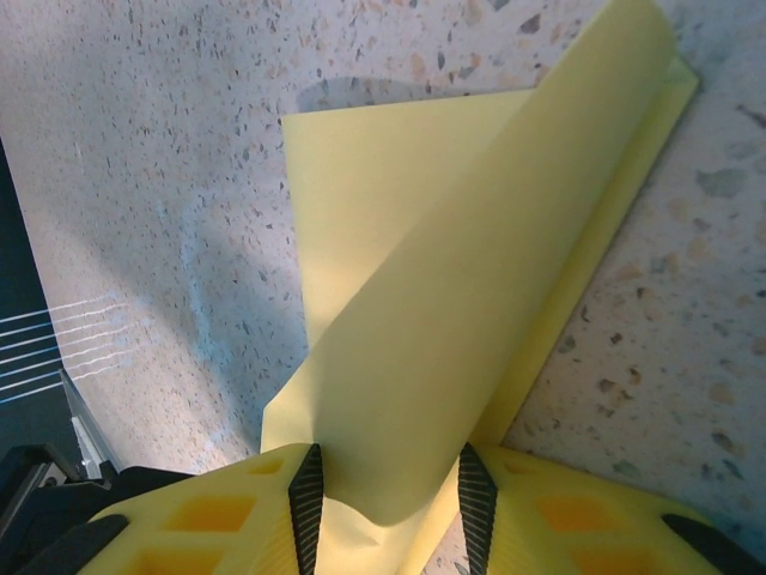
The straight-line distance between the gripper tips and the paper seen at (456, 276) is 43 millimeters.
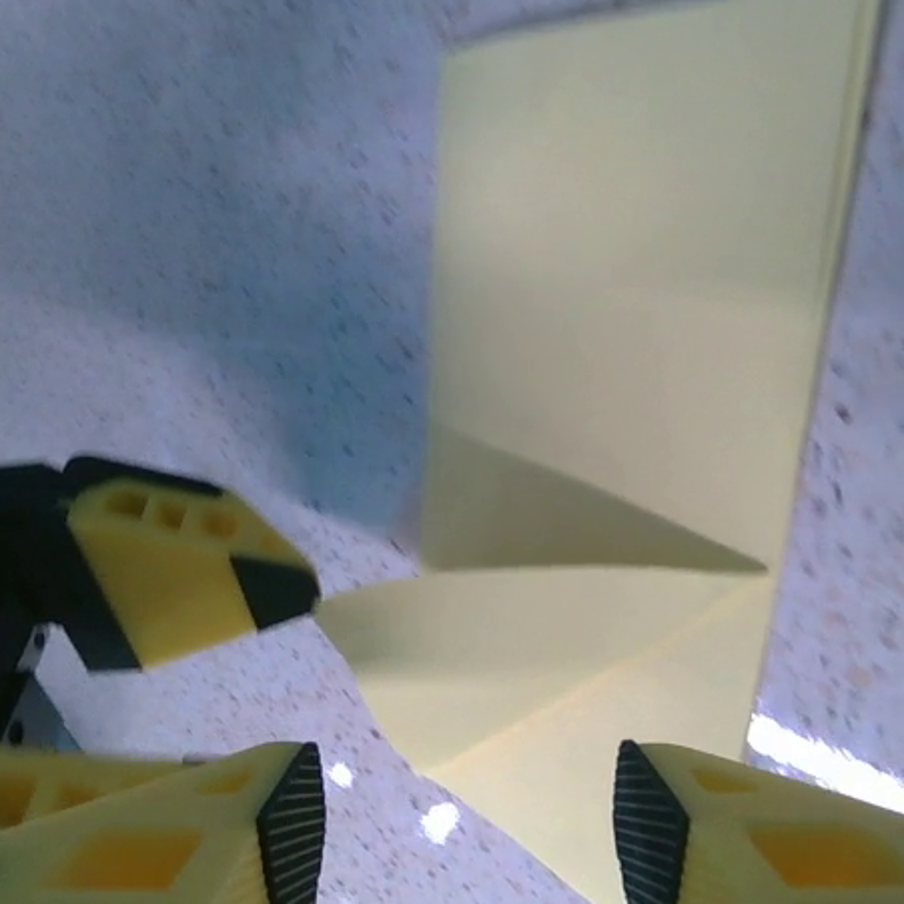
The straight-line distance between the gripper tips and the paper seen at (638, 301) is 99 millimeters.
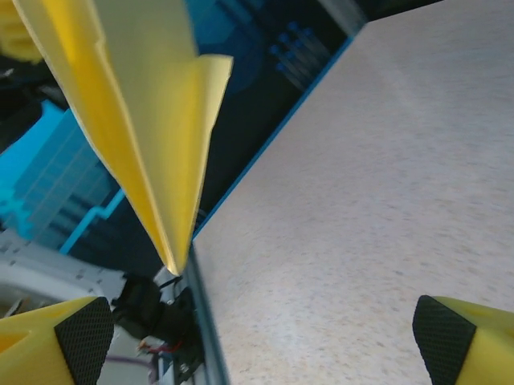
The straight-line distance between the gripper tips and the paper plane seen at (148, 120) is 80 millimeters.
